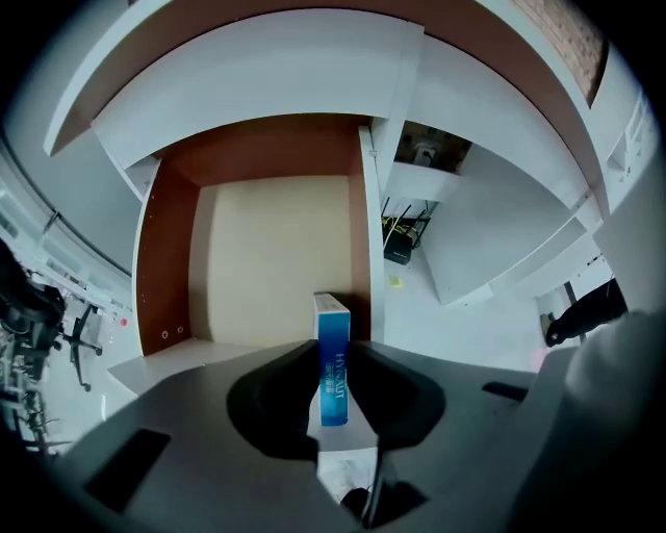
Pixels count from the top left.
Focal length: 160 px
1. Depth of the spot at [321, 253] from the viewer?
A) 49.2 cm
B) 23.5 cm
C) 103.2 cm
B
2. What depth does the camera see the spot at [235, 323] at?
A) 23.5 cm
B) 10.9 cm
A
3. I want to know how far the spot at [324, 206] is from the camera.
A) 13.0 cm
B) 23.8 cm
B
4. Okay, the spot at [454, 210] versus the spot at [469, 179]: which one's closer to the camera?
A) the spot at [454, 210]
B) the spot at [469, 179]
B
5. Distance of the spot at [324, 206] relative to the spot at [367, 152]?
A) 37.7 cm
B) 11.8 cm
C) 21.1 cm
B
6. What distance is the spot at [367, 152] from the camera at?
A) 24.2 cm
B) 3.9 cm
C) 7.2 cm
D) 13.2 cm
D
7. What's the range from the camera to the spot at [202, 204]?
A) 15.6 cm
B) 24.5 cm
B
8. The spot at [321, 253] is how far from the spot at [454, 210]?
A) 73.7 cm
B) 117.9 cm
A
